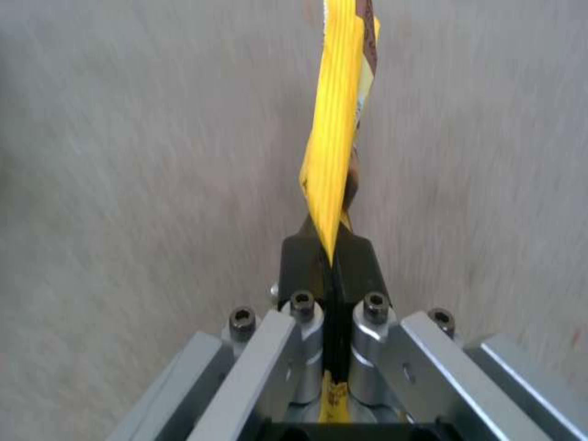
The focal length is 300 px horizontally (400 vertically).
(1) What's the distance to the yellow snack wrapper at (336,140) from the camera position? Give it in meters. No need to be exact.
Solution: 0.11 meters.
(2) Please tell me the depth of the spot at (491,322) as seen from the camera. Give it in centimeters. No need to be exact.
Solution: 18 centimeters.
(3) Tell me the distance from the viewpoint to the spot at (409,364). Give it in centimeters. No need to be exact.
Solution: 8 centimeters.
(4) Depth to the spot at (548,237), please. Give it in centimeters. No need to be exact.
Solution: 20 centimeters.
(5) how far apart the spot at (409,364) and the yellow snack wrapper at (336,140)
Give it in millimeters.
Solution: 62 millimeters.
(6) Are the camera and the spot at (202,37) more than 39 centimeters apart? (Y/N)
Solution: N.
